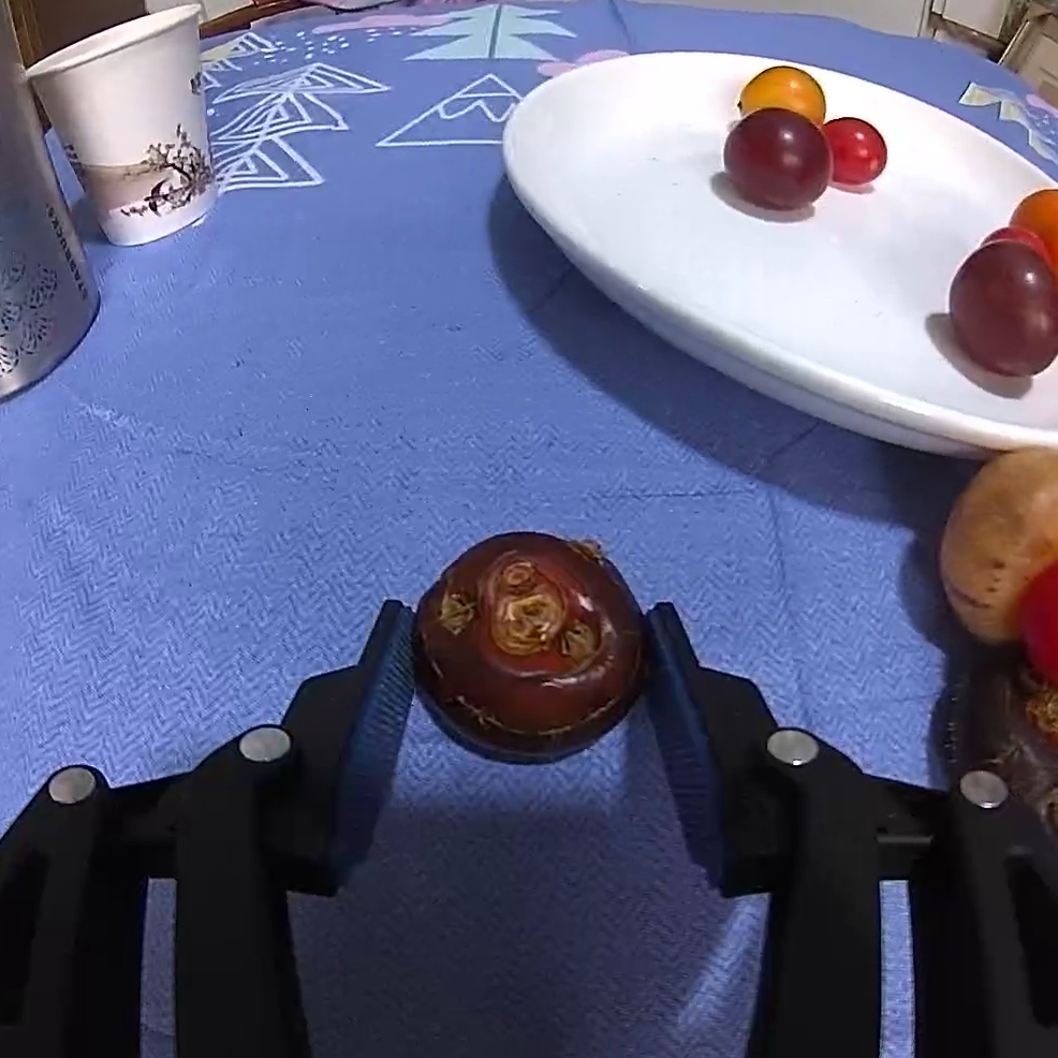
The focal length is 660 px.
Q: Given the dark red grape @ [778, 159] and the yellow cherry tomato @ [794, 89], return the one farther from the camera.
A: yellow cherry tomato
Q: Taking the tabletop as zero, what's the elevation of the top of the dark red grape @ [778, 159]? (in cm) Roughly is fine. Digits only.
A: 4
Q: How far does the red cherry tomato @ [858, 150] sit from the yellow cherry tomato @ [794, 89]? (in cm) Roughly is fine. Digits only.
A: 4
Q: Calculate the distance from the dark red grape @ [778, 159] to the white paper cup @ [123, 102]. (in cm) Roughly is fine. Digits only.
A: 23
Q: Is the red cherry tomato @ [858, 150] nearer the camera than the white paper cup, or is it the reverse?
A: white paper cup
